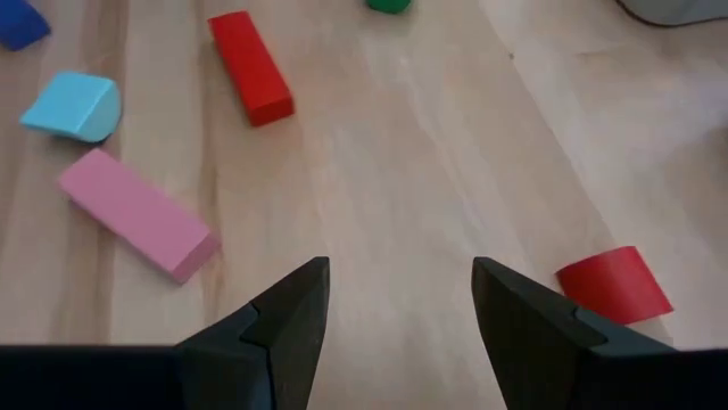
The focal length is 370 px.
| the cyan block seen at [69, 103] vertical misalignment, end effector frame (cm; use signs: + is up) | +4.1 |
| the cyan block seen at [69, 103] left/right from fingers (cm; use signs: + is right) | -15.4 |
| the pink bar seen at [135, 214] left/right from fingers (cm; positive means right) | -10.9 |
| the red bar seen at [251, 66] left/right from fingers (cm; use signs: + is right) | -7.3 |
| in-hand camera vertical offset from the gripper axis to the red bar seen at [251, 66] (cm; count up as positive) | +5.7 |
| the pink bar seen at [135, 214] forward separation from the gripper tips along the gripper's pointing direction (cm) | 4.9 |
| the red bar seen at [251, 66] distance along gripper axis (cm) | 11.7 |
